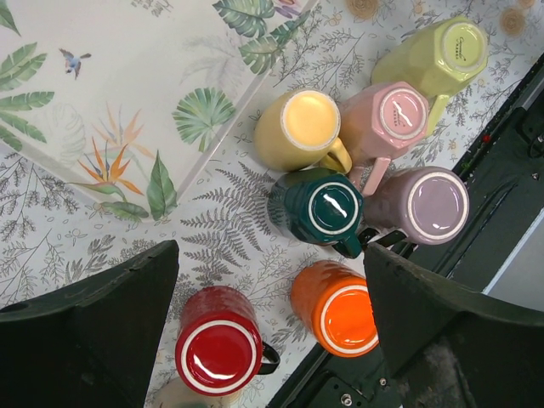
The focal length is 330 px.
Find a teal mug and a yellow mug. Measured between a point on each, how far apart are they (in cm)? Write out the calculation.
Teal mug: pixel (314, 206), depth: about 29.1 cm
Yellow mug: pixel (440, 59), depth: about 31.2 cm
Gap across the image: about 18.6 cm
Depth gap = 31.2 - 29.1 = 2.1 cm
Total distance = sqrt(gap across the image^2 + depth gap^2) = sqrt(18.6^2 + 2.1^2) = 18.7 cm
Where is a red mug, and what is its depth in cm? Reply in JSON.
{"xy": [222, 348], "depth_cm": 30.7}
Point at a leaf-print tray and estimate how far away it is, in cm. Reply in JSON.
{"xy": [123, 93], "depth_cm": 36.0}
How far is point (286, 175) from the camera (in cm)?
37.7
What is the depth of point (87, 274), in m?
0.36
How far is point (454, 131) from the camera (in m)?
0.44
